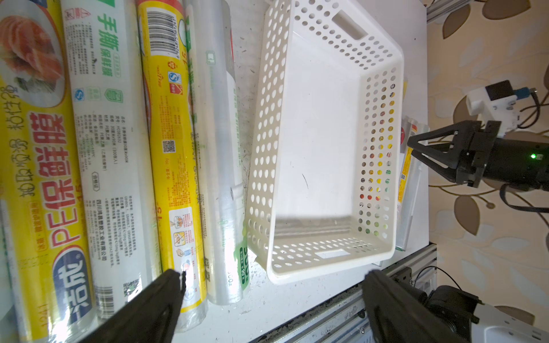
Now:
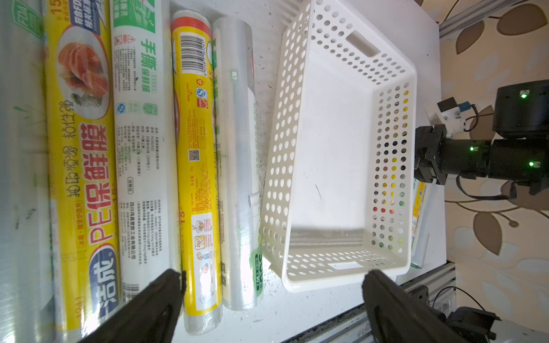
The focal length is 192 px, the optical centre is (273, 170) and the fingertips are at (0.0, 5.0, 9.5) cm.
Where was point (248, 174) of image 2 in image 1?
[230, 165]
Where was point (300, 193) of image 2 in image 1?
[285, 183]
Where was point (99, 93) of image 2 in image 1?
[51, 77]
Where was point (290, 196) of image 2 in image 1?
[274, 187]
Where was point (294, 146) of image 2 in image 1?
[278, 134]
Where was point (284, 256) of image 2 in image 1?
[269, 248]
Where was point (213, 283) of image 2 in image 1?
[196, 279]
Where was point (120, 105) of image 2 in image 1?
[77, 92]
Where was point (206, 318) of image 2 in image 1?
[190, 315]
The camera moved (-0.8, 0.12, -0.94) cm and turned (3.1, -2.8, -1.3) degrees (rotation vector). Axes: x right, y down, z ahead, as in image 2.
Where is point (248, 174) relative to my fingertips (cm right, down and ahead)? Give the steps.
Same point in image 1: (230, 165)
Lens distortion: small
Corrected for the turn = (230, 165) rotated by (-3.1, 2.8, 1.3) degrees = (240, 175)
Parallax in x = 240 - 248 = -8 px, too small to triangulate
Depth by eye ~ 21.4 cm
Right of the camera = (x - centre x) * depth / focal length = (248 - 273) * 21.4 / 192 = -2.8 cm
Down from the camera = (y - centre y) * depth / focal length = (174 - 170) * 21.4 / 192 = 0.4 cm
From the fingertips = (right, down, depth) - fingertips = (-2.8, 0.4, 21.4) - (0.0, 5.0, 9.5) = (-2.8, -4.6, 11.9) cm
Would closing now pinch that exact spot? no
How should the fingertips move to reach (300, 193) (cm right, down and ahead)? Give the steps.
Same point in image 1: (285, 183)
Lens distortion: small
Corrected for the turn = (285, 183) rotated by (-3.1, 2.8, 1.3) degrees = (294, 194)
Parallax in x = 294 - 300 = -6 px, too small to triangulate
Depth by eye ~ 30.6 cm
Right of the camera ~ 4.2 cm
Down from the camera ~ 3.4 cm
From the fingertips = (right, down, depth) - fingertips = (4.2, 3.4, 30.6) - (0.0, 5.0, 9.5) = (4.2, -1.6, 21.1) cm
Would closing now pinch that exact spot? no
